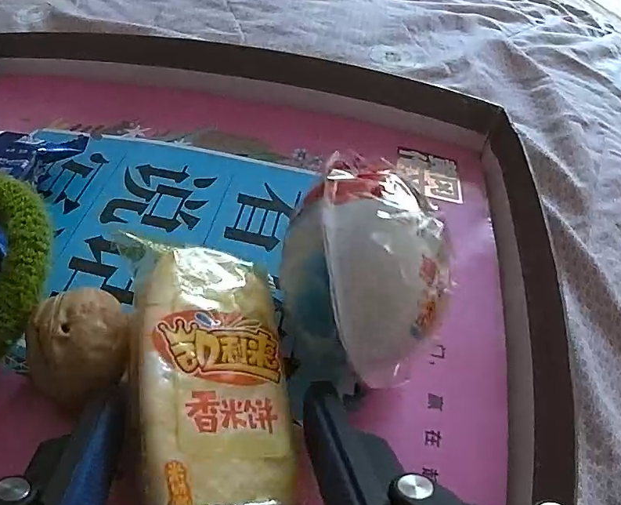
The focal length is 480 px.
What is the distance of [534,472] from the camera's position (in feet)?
0.41

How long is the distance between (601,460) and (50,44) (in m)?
0.34

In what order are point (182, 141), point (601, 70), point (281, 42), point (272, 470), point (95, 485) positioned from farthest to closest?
point (601, 70) > point (281, 42) > point (182, 141) > point (272, 470) > point (95, 485)

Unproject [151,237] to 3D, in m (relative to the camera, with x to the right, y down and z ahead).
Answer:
(-0.060, -0.006, 0.175)

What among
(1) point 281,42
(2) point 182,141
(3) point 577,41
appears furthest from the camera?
(3) point 577,41

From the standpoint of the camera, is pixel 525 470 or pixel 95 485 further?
pixel 525 470

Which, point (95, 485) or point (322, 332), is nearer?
point (95, 485)

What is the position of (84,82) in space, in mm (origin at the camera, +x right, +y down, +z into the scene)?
(-125, -99, 240)

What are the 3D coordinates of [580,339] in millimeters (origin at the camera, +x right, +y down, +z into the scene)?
(115, 34, 177)

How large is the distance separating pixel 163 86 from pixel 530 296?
0.677 feet

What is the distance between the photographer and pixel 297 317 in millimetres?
121

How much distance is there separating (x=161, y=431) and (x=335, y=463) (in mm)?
38

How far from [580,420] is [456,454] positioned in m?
0.06

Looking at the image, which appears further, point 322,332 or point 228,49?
point 228,49

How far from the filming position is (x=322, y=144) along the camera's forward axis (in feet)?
0.75

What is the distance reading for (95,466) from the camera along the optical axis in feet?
0.25

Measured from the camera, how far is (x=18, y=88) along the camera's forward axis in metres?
0.23

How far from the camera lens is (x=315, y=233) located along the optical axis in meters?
0.12

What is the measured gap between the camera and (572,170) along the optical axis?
0.25 metres

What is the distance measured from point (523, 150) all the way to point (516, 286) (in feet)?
0.22

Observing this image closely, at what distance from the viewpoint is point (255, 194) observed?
0.20m

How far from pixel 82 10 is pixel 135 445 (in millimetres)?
333

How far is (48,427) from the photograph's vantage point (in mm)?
121
